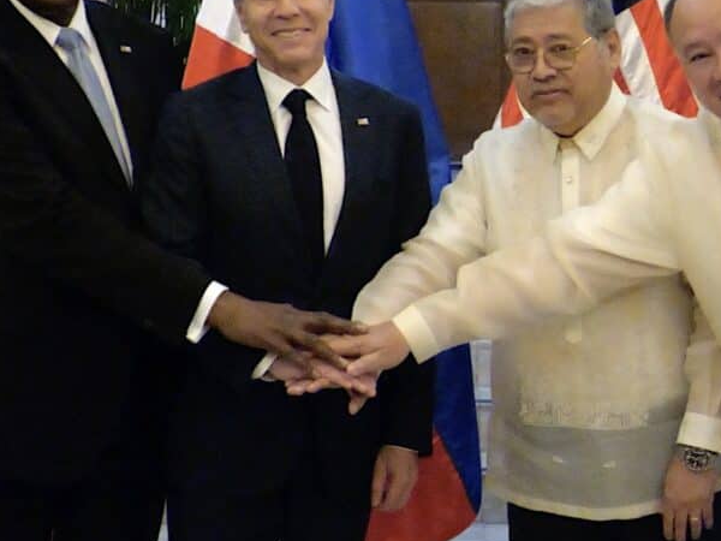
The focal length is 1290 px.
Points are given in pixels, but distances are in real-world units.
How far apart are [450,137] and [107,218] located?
214 inches

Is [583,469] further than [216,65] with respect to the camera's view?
No

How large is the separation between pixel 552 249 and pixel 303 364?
0.39m

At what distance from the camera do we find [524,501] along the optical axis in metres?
1.91

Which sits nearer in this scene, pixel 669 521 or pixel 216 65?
pixel 669 521

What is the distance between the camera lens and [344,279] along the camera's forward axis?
6.27 ft

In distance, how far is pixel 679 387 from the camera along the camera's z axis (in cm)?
186

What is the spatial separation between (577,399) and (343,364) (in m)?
0.35

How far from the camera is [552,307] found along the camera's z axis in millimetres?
1839

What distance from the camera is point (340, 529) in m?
1.92

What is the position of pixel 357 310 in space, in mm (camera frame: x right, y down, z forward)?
(-4, 59, 1904)

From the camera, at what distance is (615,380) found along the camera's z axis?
73.1 inches

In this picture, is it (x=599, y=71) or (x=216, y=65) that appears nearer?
(x=599, y=71)

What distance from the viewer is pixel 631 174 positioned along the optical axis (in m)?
1.82

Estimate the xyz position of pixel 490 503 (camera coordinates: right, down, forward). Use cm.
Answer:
(36, 65, 360)

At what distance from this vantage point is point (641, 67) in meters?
3.03

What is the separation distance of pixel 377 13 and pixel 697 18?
1.39 metres

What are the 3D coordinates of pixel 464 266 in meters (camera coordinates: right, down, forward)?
(0.16, -0.01, 1.93)

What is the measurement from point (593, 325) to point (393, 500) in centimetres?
41

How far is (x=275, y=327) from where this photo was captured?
1.79m

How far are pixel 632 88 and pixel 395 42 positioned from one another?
0.61 m
